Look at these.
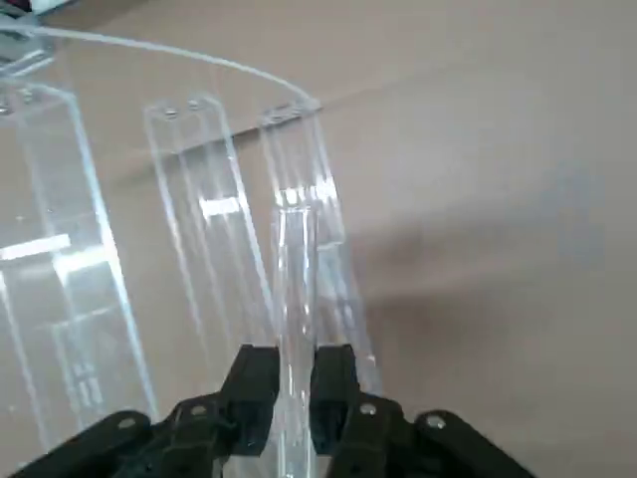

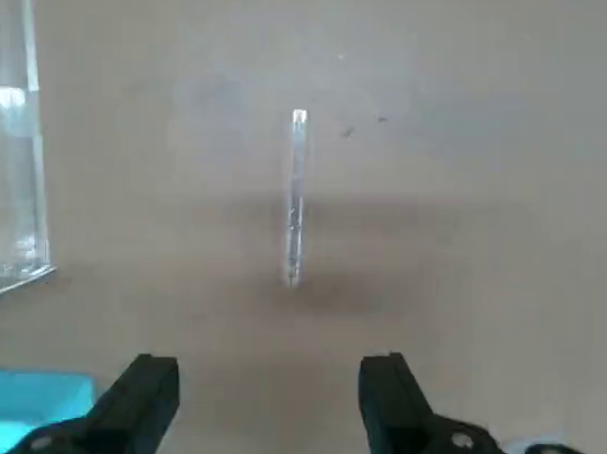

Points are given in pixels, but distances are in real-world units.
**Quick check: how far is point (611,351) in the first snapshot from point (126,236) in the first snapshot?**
Looks like 45.7 cm.

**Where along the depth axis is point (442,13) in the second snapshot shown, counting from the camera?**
About 39.2 cm.

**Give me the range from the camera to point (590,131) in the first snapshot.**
Somewhere near 29.8 cm.

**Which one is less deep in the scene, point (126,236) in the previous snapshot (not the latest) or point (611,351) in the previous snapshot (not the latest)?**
Should be point (611,351) in the previous snapshot (not the latest).

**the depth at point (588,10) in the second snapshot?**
I'd estimate 38.8 cm.

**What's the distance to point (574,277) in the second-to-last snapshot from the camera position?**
About 30.9 cm from the camera.

